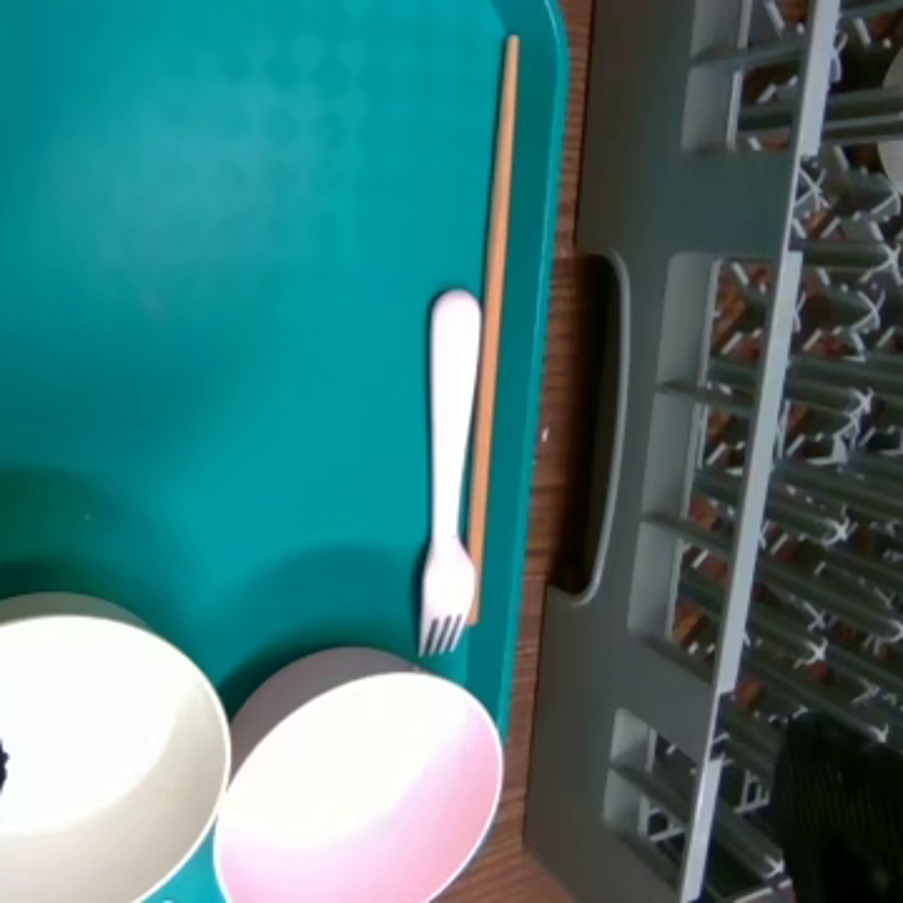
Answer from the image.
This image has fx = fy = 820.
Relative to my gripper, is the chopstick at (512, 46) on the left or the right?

Right.

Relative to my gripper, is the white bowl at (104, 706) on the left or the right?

Left.

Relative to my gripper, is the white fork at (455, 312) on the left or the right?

Right.

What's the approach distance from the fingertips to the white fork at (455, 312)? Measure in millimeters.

About 240 millimeters.

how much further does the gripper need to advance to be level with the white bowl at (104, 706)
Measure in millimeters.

About 159 millimeters.

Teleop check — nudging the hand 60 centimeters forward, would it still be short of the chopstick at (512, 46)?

Nope.

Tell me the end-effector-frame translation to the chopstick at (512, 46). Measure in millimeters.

47 millimeters to the right, then 75 millimeters up, then 270 millimeters forward.

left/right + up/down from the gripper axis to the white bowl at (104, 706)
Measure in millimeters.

105 millimeters to the left, then 146 millimeters down.

